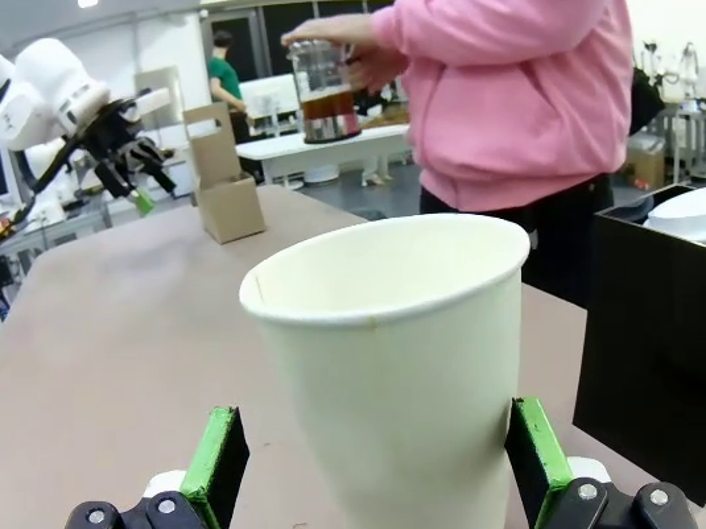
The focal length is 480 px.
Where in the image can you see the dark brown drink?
(322, 107)

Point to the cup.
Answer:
(382,362)

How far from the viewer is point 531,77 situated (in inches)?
20.92

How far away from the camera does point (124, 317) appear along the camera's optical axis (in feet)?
1.776

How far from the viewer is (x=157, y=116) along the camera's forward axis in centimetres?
588.0

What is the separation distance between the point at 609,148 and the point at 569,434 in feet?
1.373

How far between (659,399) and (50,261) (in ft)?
3.343

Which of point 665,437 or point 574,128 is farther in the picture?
point 574,128

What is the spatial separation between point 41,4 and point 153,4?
1.611 meters

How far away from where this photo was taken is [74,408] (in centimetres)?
36.6

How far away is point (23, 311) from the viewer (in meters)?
0.616

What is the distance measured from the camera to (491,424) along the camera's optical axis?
0.123 m

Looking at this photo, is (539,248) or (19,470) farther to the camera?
(539,248)

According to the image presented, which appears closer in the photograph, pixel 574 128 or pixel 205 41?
pixel 574 128

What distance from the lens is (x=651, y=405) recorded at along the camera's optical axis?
0.218 meters

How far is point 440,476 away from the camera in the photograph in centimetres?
12.4

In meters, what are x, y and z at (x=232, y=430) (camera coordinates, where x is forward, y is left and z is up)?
(0.124, 0.033, -0.046)

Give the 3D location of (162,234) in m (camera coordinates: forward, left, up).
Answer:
(0.886, 0.369, 0.062)

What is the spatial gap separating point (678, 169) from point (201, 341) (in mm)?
4691
